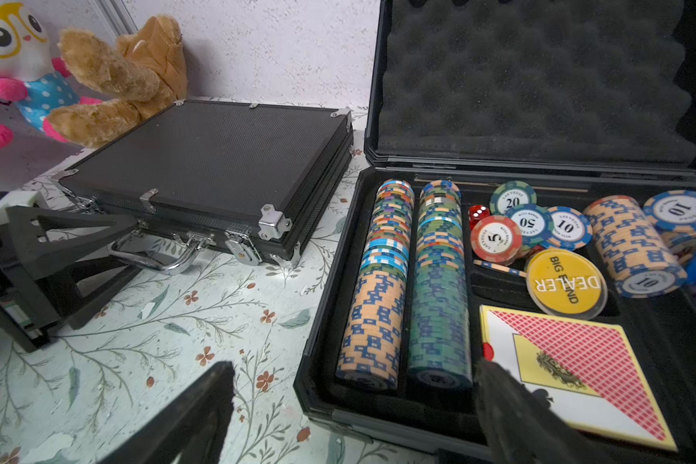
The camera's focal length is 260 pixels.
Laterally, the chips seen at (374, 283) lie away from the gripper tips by 1.2 cm right.
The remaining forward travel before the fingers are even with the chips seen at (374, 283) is 9.2 cm.
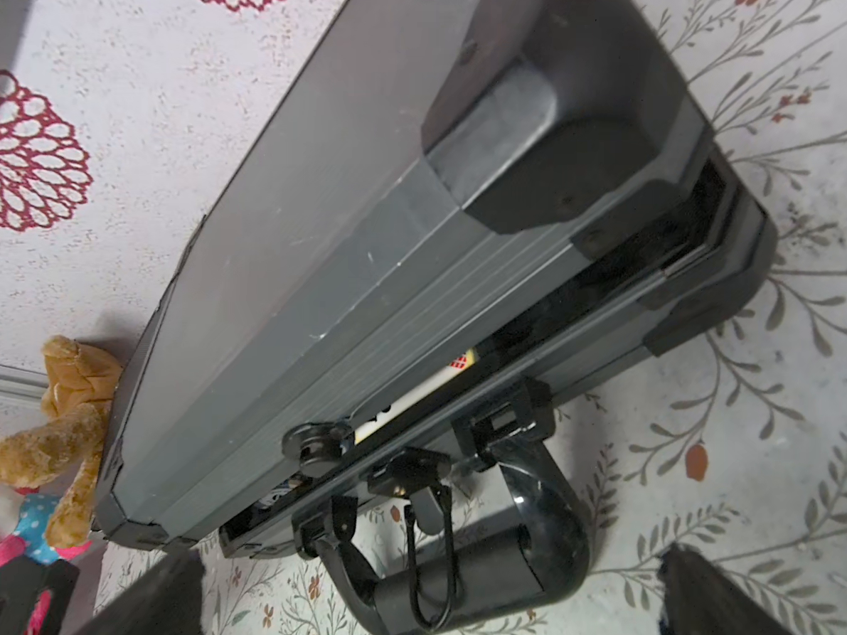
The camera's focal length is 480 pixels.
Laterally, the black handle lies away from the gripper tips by 1.1 cm right.
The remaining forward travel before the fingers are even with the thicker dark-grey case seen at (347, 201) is 7.0 cm.
